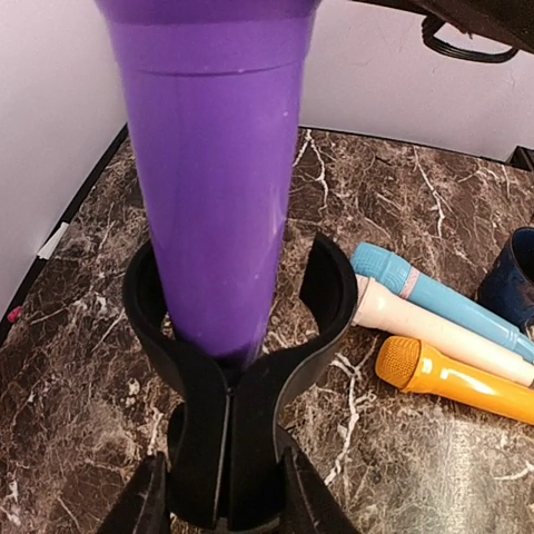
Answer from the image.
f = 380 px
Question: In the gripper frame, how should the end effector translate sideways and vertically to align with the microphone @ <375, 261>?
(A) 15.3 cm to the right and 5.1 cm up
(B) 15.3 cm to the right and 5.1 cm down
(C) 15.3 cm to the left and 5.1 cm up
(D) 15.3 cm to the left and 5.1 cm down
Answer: B

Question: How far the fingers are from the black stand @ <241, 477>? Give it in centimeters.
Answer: 1.2 cm.

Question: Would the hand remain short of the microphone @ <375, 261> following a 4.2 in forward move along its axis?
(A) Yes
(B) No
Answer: A

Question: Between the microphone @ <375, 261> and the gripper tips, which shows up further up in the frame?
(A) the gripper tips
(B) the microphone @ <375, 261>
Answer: B

